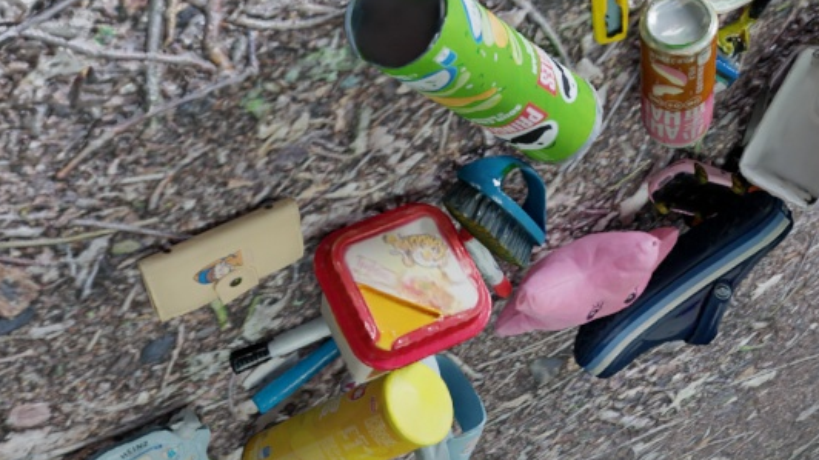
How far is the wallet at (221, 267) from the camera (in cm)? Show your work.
Opposite edges: (149, 297), (302, 230)
Actual size across the view ≈ 11.8 cm
Apparent size = sqrt((302 - 149)^2 + (297 - 230)^2) = 167 px
Focal length ≈ 1410 px
Depth = focal length * actual size / apparent size = 1410 * 11.8 / 167 = 99.6 cm
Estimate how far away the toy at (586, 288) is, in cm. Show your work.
Opposite edges: (499, 314), (671, 250)
Actual size across the view ≈ 16.7 cm
Apparent size = sqrt((671 - 499)^2 + (314 - 250)^2) = 184 px
Depth = focal length * actual size / apparent size = 1410 * 16.7 / 184 = 128.0 cm
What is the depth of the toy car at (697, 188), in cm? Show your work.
Opposite edges: (650, 199), (743, 193)
Actual size across the view ≈ 8.6 cm
Apparent size = sqrt((743 - 650)^2 + (199 - 193)^2) = 93 px
Depth = focal length * actual size / apparent size = 1410 * 8.6 / 93 = 130.4 cm
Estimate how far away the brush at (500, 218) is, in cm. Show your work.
Opposite edges: (459, 167), (542, 244)
Actual size across the view ≈ 9.0 cm
Apparent size = sqrt((542 - 459)^2 + (244 - 167)^2) = 113 px
Depth = focal length * actual size / apparent size = 1410 * 9.0 / 113 = 112.3 cm
